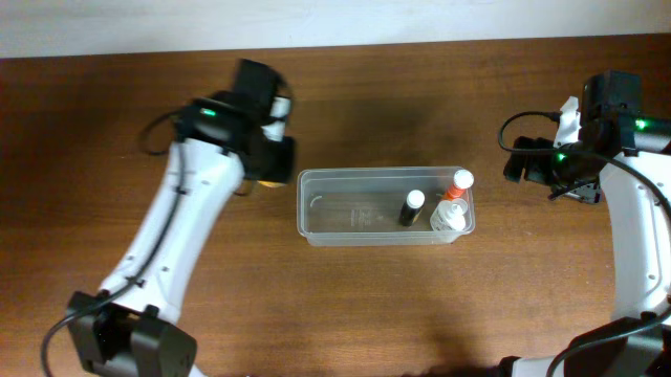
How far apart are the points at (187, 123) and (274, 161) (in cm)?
18.0
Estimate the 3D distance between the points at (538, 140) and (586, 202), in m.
0.119
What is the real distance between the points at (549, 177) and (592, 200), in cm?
8.3
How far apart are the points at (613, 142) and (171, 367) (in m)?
0.503
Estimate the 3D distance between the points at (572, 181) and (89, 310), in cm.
59.5
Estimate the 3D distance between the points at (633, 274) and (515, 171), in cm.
28.3
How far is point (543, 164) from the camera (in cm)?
68.4
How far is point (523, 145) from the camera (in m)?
0.707
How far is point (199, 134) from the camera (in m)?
0.497
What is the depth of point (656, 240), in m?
0.447
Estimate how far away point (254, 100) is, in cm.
56.6
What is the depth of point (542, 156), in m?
0.686
